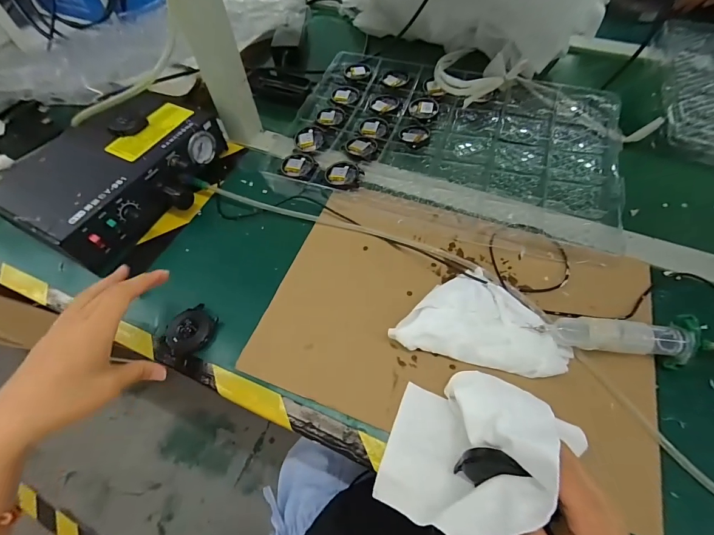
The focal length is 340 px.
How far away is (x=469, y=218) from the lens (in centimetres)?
41.3

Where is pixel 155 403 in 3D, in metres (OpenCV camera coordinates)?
(-0.596, 0.401, 1.017)

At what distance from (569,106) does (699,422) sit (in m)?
0.434

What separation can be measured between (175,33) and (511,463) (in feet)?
1.727

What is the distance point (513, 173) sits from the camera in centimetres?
45.8

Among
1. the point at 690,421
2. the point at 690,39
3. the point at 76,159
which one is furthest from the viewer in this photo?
the point at 690,39

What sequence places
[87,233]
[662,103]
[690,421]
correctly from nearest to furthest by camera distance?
[690,421], [87,233], [662,103]

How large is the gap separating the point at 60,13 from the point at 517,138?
85.8 cm

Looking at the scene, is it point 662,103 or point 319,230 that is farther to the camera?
point 662,103

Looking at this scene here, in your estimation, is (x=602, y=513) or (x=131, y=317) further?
(x=131, y=317)

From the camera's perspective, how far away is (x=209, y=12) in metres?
0.383

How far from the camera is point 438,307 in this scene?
334 millimetres

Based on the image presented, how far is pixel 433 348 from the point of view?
0.324 metres

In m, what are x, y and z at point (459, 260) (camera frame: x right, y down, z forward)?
(0.115, -0.008, 0.384)

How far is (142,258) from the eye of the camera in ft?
1.397

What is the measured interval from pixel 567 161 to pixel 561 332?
0.262m

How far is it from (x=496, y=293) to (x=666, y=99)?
43.1 cm

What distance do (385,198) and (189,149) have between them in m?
0.258

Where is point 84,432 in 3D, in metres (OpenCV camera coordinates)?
(-0.781, 0.475, 0.989)

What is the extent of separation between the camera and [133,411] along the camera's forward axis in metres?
1.009

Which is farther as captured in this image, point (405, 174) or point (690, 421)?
point (405, 174)

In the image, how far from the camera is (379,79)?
56.2 cm

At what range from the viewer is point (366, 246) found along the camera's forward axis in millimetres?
404
